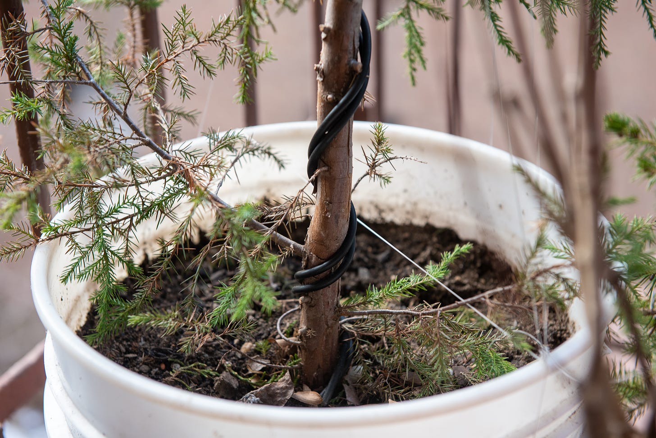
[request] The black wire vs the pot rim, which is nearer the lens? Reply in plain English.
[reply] That would be the pot rim.
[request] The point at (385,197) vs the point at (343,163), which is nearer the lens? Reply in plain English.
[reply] That would be the point at (343,163).
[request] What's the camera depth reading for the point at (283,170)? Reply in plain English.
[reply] It's roughly 75.4 cm from the lens.
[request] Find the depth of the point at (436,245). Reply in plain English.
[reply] That's 74.4 cm.
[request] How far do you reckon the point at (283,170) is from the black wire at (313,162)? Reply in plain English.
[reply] Close to 23.7 cm.
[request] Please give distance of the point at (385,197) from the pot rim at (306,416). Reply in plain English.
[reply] roughly 36.0 cm
